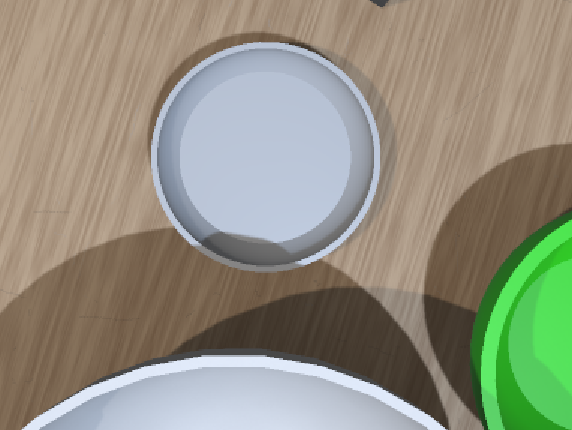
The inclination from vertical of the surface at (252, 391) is 39 deg.
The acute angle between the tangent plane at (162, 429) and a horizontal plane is 42 deg.
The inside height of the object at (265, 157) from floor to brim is 0.4 inches.
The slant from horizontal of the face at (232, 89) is 0 deg.
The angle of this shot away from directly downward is 4 deg.
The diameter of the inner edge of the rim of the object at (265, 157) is 3.0 inches.
